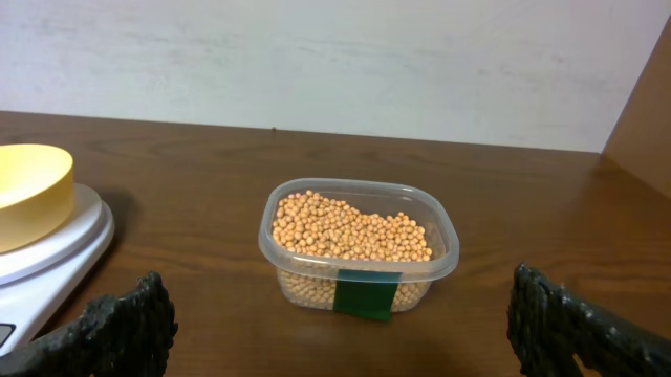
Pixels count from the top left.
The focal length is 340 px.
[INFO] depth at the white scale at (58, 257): 27.5 centimeters
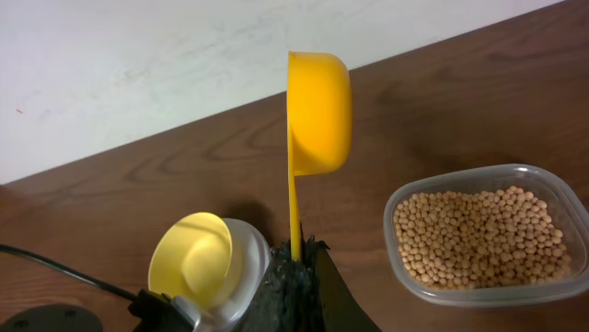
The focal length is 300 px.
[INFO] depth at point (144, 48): 50.2 centimeters
